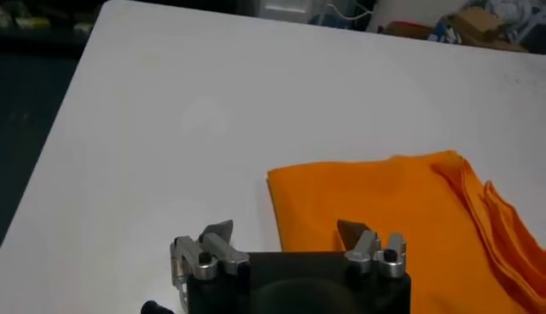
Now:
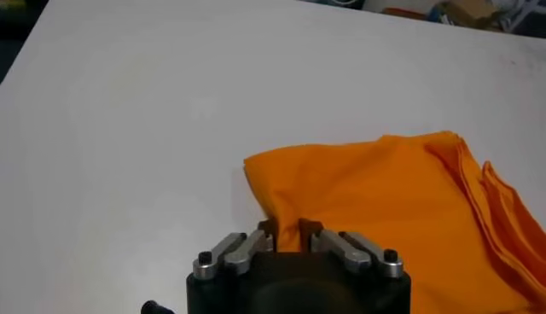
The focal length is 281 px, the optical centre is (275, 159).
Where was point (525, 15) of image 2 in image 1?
[531, 27]
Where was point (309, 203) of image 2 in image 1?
[323, 216]
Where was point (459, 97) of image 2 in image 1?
[462, 115]
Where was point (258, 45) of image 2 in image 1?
[273, 69]
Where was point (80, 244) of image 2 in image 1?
[128, 251]
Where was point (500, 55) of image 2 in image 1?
[502, 73]
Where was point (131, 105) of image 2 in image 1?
[164, 127]
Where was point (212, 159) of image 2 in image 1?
[235, 176]
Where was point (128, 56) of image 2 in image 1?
[158, 82]
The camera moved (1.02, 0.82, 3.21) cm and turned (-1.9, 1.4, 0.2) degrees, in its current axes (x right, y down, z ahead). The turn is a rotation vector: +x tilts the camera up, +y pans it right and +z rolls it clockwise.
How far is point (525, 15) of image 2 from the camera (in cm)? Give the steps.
In image 1: (531, 27)
Lens distortion: small
Corrected for the turn = (531, 27) rotated by (1.9, -1.4, -0.2) degrees = (522, 18)
Disparity in x = 522 − 525 = -3 px, too small to triangulate
Depth ≈ 201.7 cm
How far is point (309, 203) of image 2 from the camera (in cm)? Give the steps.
In image 1: (323, 216)
Lens distortion: small
Corrected for the turn = (323, 216) rotated by (1.9, -1.4, -0.2) degrees = (316, 206)
Disparity in x = 316 − 309 = 7 px, too small to triangulate
Depth ≈ 25.9 cm
